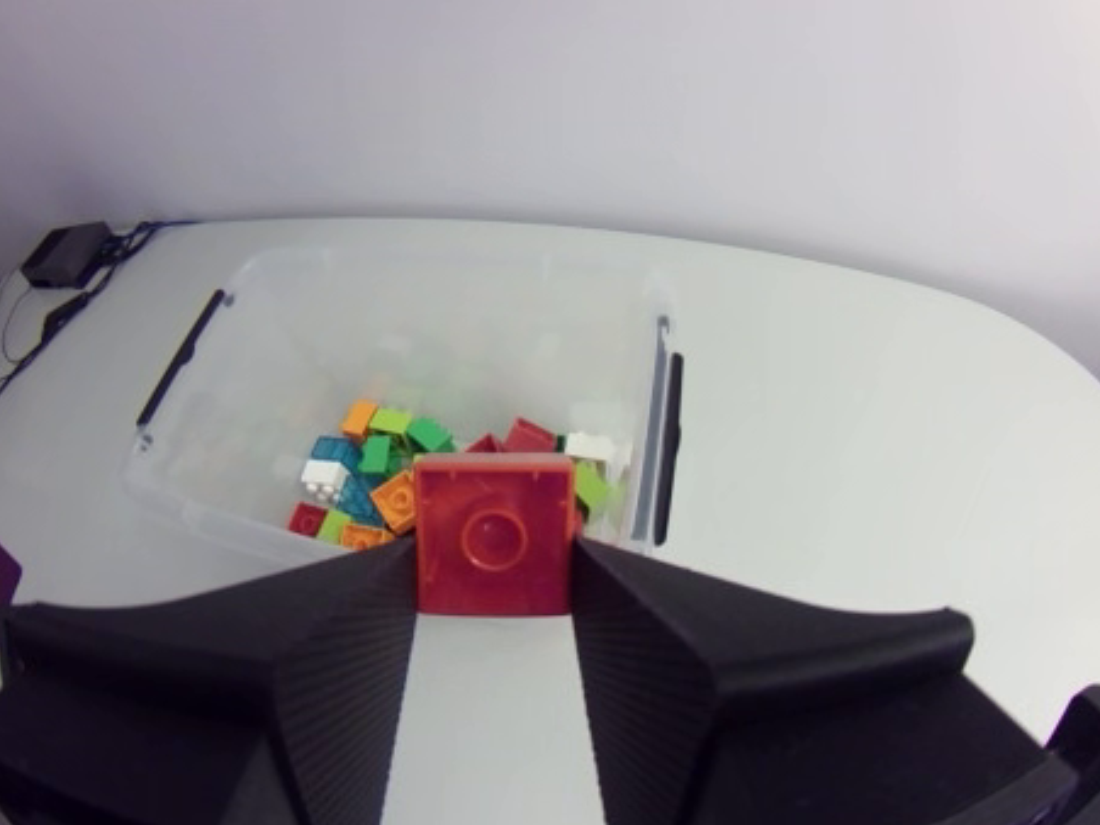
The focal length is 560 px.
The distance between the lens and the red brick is 11 centimeters.
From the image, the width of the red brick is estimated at 3 centimeters.
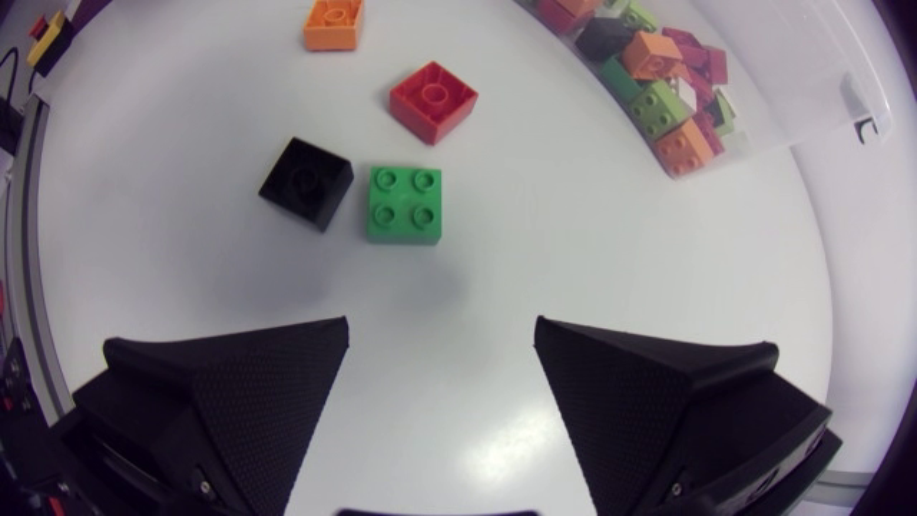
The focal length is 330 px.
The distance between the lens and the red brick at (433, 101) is 16 centimeters.
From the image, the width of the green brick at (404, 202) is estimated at 3 centimeters.
